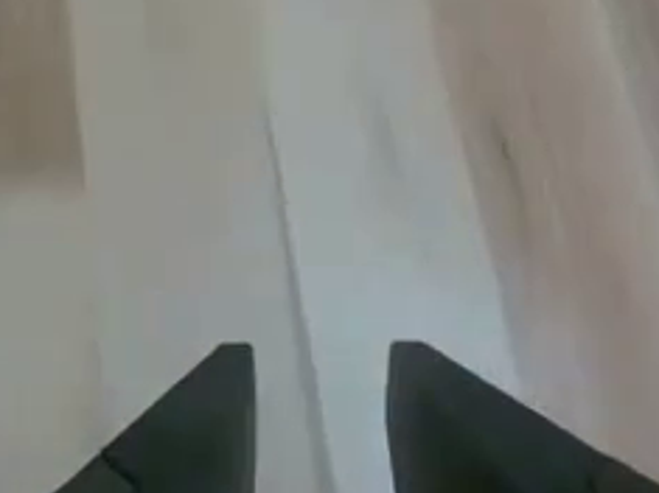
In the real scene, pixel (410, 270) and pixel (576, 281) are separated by 38 mm, point to point.
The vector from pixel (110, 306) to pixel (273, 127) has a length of 56 mm.
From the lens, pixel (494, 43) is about 226 mm away.
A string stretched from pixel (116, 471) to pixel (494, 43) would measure 178 mm.
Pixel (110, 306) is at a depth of 193 mm.
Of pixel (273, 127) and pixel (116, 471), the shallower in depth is pixel (116, 471).
